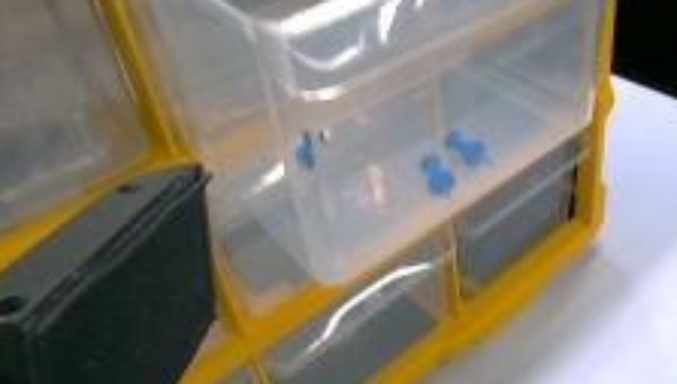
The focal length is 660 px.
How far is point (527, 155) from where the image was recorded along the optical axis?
20.8 cm

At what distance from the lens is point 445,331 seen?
0.392 metres

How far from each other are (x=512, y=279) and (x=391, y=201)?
0.850ft

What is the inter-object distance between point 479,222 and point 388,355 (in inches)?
3.61

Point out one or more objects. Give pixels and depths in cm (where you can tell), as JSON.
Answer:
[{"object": "drawer", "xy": [403, 74]}, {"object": "pushpins", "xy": [442, 164], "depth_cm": 18.5}]

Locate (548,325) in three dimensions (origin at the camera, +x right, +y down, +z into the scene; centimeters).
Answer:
(13.5, 8.5, 41.0)

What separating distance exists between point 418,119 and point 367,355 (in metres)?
0.219

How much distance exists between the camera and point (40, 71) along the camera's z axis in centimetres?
20.2

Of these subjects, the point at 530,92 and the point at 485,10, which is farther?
the point at 530,92

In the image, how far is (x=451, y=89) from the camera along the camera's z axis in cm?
17.7

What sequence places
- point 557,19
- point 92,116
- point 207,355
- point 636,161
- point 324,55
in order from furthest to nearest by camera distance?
point 636,161 > point 207,355 > point 92,116 > point 557,19 > point 324,55

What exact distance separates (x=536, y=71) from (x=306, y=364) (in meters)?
0.201

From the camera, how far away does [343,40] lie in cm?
12.8

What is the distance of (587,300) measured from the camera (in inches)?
16.44

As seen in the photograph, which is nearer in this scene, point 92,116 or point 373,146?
point 373,146

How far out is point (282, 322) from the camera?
0.302 metres

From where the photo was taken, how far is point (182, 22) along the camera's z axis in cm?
16.6

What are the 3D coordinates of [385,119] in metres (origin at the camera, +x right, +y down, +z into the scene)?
(0.012, -0.018, 0.165)
